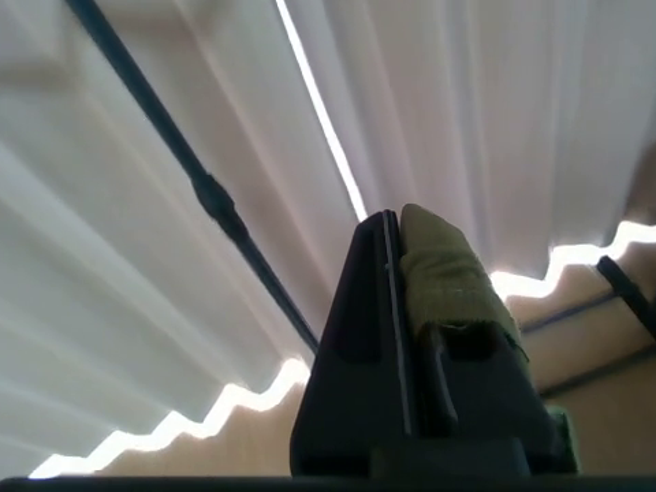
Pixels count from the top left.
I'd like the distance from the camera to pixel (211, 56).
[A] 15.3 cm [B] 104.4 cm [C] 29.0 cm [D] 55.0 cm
[D] 55.0 cm
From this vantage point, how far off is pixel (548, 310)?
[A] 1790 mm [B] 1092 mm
[B] 1092 mm
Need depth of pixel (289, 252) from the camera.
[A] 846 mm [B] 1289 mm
[A] 846 mm
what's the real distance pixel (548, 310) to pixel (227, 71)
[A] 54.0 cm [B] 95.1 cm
[B] 95.1 cm
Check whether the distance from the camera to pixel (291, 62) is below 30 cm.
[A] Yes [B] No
[B] No
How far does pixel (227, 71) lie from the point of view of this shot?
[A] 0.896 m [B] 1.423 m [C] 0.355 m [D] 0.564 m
[D] 0.564 m
